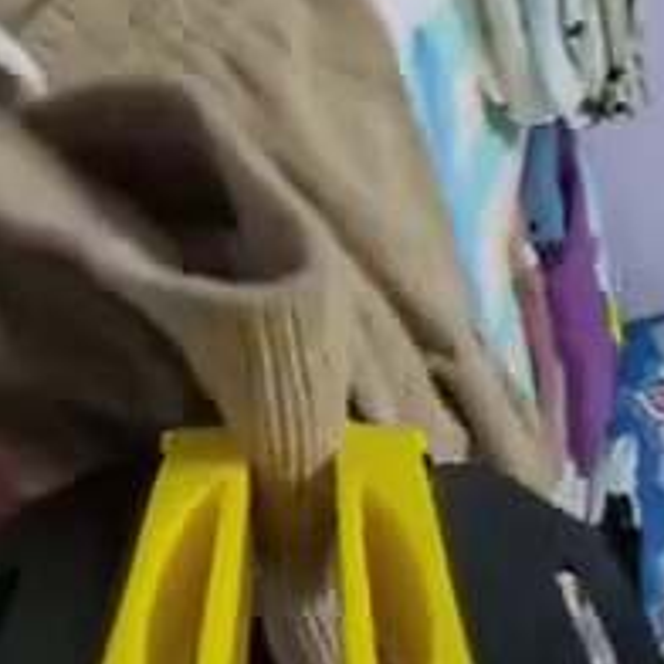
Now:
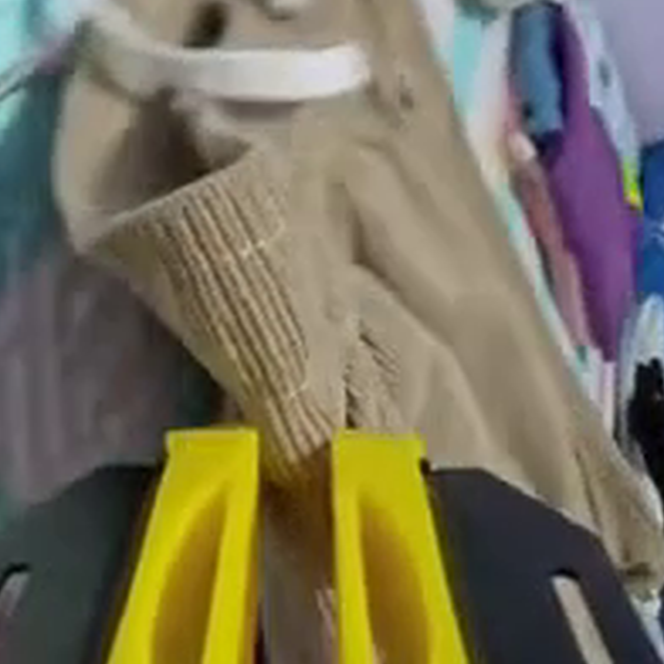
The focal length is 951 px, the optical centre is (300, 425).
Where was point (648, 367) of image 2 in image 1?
[617, 498]
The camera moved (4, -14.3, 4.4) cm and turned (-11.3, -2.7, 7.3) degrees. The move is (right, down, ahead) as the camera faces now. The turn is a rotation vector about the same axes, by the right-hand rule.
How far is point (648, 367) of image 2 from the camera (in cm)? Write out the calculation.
In image 1: (617, 498)
Lens distortion: too large to triangulate
Depth by eye ≈ 128.1 cm
